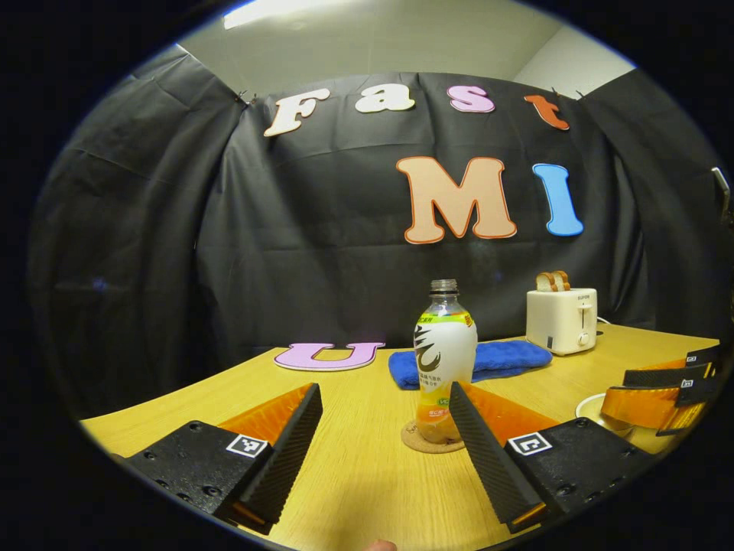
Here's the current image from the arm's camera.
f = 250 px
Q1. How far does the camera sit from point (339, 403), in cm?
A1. The camera is 35.7 cm from point (339, 403).

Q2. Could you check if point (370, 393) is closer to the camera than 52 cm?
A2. Yes

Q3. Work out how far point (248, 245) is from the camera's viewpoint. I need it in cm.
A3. Approximately 76.5 cm.

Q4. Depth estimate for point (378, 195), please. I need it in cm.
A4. Estimated at 75.8 cm.

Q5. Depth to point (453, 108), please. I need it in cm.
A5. Estimated at 75.6 cm.

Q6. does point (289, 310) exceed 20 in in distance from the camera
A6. Yes

